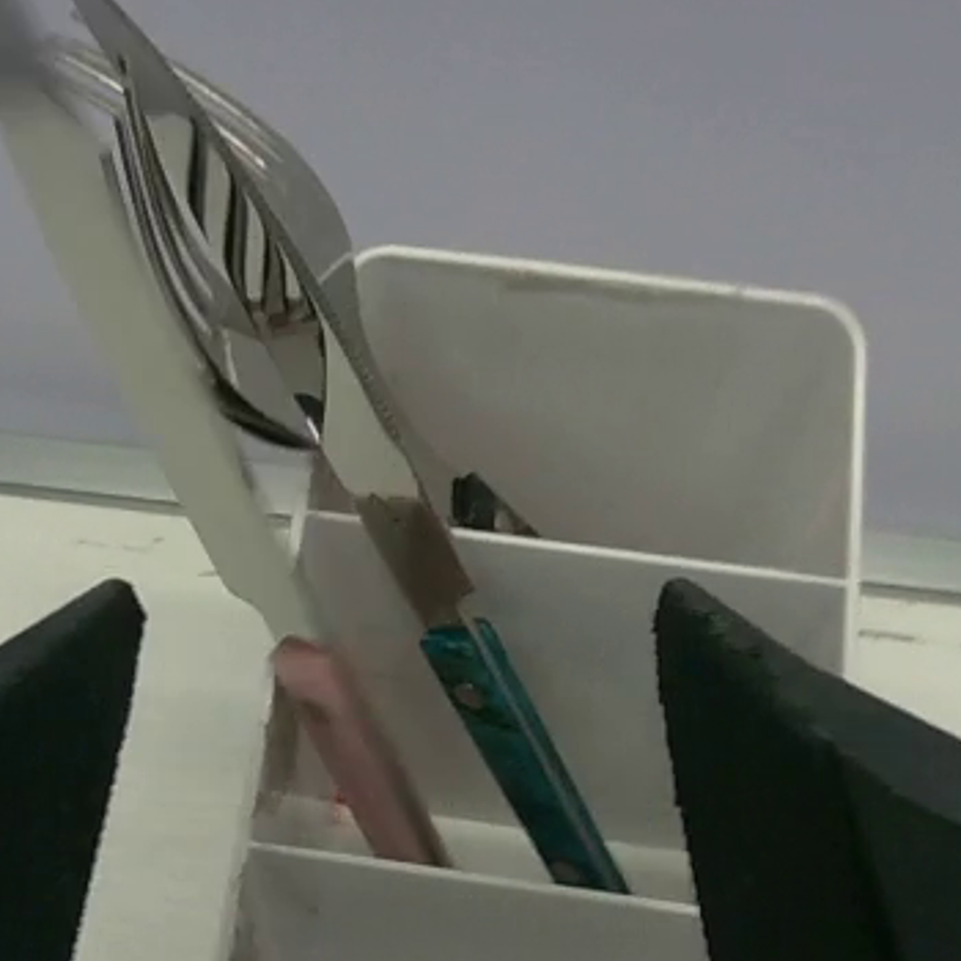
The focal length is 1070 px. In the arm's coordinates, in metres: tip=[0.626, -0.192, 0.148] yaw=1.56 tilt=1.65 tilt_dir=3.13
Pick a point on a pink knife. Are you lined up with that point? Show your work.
Pink knife: pixel (102, 286)
Where the gripper would land if it went straight down: (387, 828)
Gap right in the picture ≈ -0.042 m
Gap up in the picture ≈ 0.041 m
Picture right, in the arm's axes = (cos(yaw), sin(yaw)) = (cos(1.56), sin(1.56)) = (0.011, 1.000)
Picture up, in the arm's axes = (-sin(yaw), cos(yaw)) = (-1.000, 0.011)
Move = gap right * picture right + gap up * picture up = -0.042 * (0.011, 1.000) + 0.041 * (-1.000, 0.011) = (-0.041, -0.042) m
Goal = tip + move = (0.626, -0.192) + (-0.041, -0.042) = (0.585, -0.234) m
Distance to move = sqrt((-0.041)^2 + (-0.042)^2) = 0.059 m
Lined up (within 0.02 m)? 0.059 >= 0.02, so no
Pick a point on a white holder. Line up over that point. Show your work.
White holder: pixel (649, 396)
Where the gripper would land if it went straight down: (387, 828)
Gap right in the picture ≈ 0.048 m
Gap up in the picture ≈ 0.072 m
Picture right, in the arm's axes = (cos(yaw), sin(yaw)) = (cos(1.56), sin(1.56)) = (0.011, 1.000)
Picture up, in the arm's axes = (-sin(yaw), cos(yaw)) = (-1.000, 0.011)
Move = gap right * picture right + gap up * picture up = 0.048 * (0.011, 1.000) + 0.072 * (-1.000, 0.011) = (-0.071, 0.049) m
Goal = tip + move = (0.626, -0.192) + (-0.071, 0.049) = (0.555, -0.143) m
Distance to move = sqrt((-0.071)^2 + 0.049^2) = 0.086 m
Already lined up (within 0.02 m)? 0.086 >= 0.02, so no
